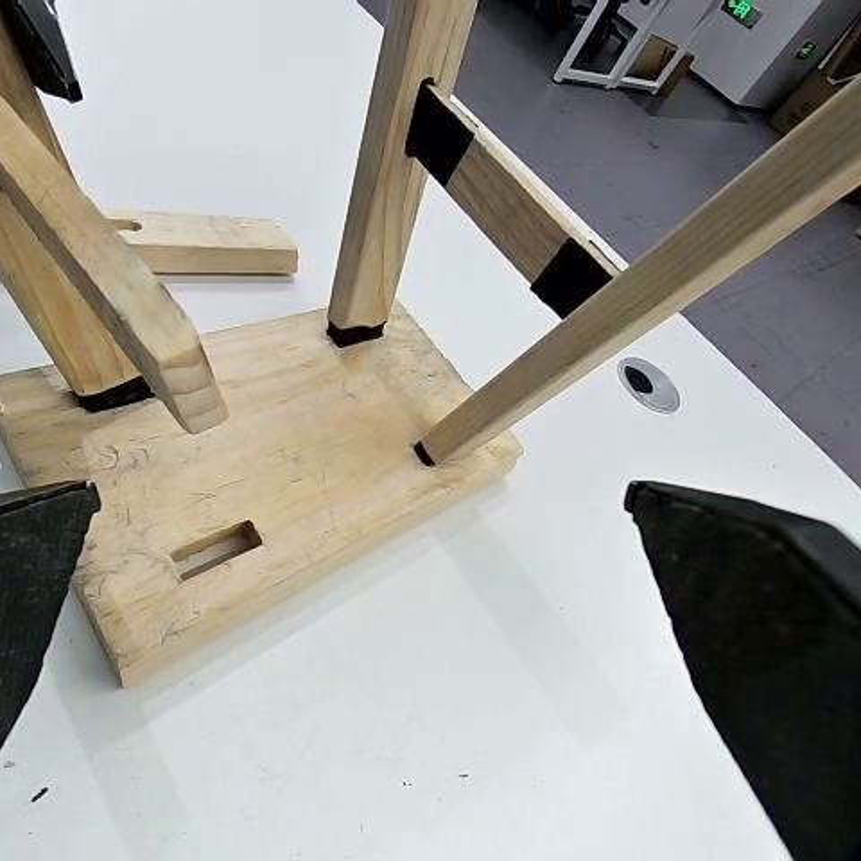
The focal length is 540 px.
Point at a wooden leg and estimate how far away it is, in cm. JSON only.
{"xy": [427, 31], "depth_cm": 19.3}
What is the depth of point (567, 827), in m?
0.23
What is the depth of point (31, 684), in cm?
7.9
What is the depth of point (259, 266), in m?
0.35
